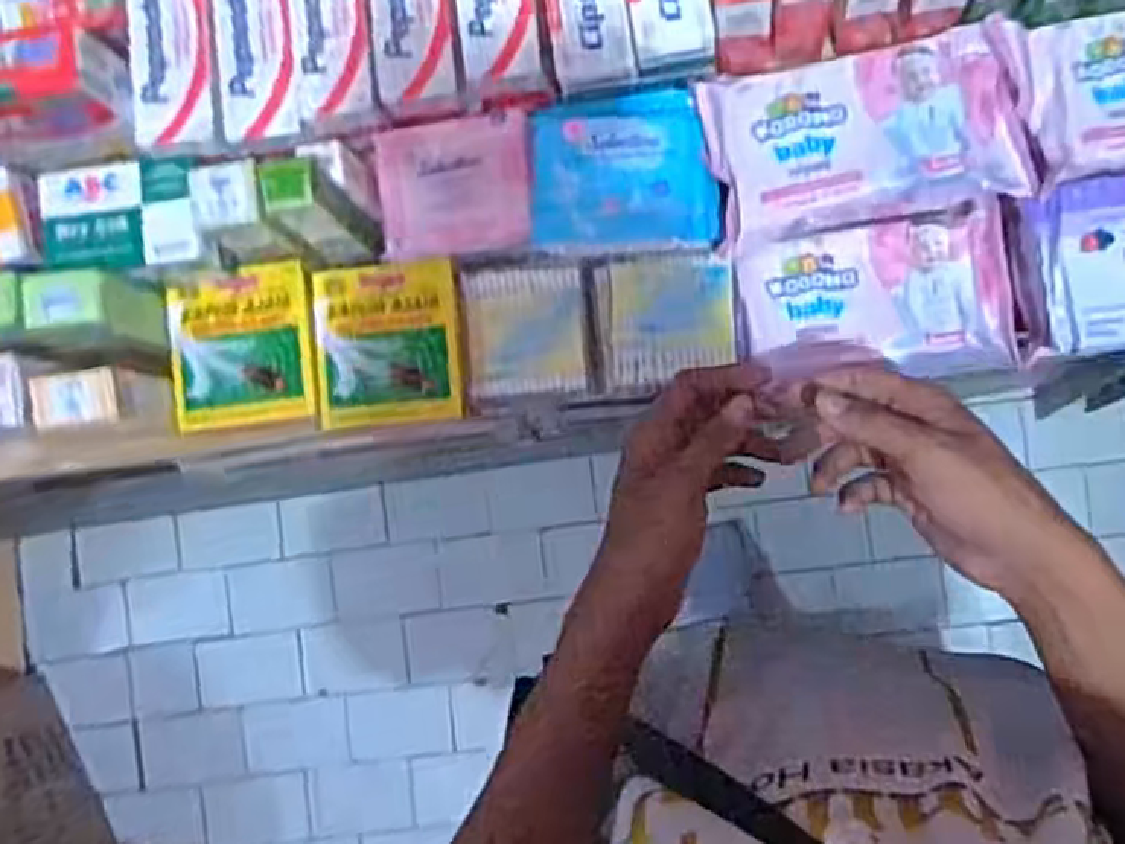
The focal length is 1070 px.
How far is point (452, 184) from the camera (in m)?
0.62
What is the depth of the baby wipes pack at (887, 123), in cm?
61.4
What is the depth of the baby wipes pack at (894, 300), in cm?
64.5
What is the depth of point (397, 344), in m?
0.62
